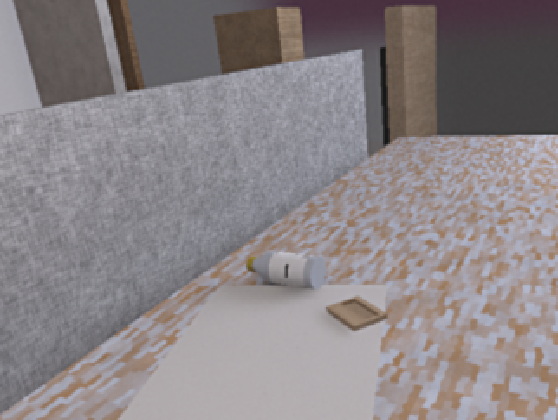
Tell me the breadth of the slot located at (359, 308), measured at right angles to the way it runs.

About 2.9 cm.

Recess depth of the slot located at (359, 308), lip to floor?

About 0.7 cm.

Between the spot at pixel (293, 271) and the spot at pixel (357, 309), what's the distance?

About 14.4 cm.

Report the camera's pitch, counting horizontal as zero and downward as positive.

About 17 deg.

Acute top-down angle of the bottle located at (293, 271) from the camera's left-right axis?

About 31 deg.

